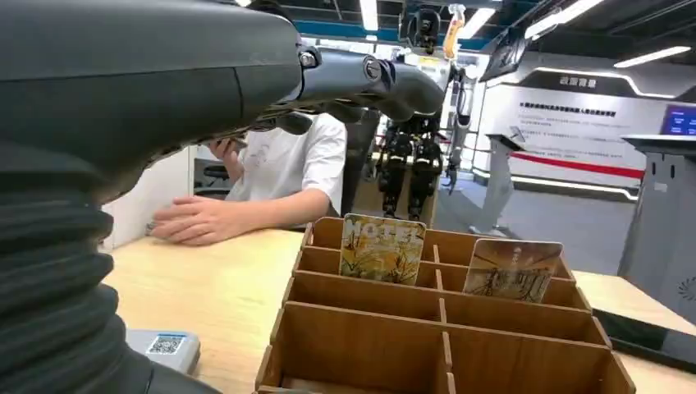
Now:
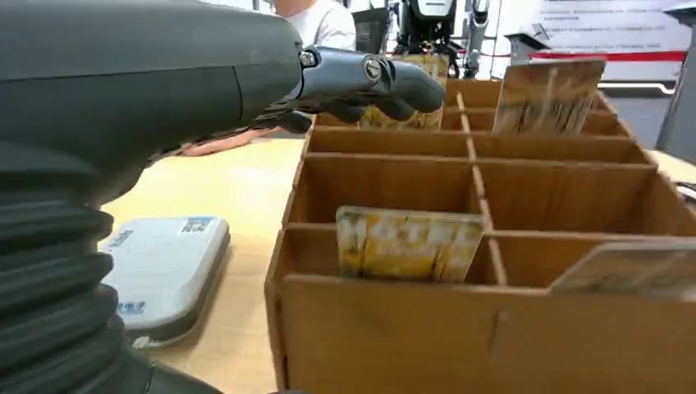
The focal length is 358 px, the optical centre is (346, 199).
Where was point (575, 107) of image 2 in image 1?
[538, 278]
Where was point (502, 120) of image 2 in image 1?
[472, 282]
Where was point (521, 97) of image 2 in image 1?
[490, 263]
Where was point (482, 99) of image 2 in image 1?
[457, 251]
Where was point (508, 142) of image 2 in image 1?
[477, 306]
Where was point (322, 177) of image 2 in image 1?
[300, 329]
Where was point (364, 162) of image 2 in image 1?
[341, 317]
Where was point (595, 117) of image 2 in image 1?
[556, 284]
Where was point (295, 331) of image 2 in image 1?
out of view
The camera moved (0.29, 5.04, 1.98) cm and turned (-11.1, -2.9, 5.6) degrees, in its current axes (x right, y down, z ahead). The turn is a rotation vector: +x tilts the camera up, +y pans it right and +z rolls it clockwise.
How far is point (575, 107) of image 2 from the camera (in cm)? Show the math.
Same point in image 1: (538, 278)
Lens distortion: small
With the camera's turn undone = (538, 278) rotated by (11.1, 2.9, -5.6) degrees = (562, 189)
Parallax in y = 189 - 107 = 82 px
Pixels from centre = 189 - 199 = -10 px
Depth = (focal length * move down - pixels from centre * move ahead) / parallax = (358 * 5.04 - (-10) * 1.98) / 82 = (1804.32 - (-19.8)) / 82 = 1824.12 / 82 = 22.2 cm
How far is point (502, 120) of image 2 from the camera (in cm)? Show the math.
Same point in image 1: (472, 282)
Lens distortion: small
With the camera's turn undone = (472, 282) rotated by (11.1, 2.9, -5.6) degrees = (494, 199)
Parallax in y = 199 - 120 = 79 px
Pixels from centre = 199 - 199 = 0 px
Depth = (focal length * move down - pixels from centre * move ahead) / parallax = (358 * 5.04 - 0 * 1.98) / 79 = (1804.32 - 0) / 79 = 1804.32 / 79 = 22.8 cm
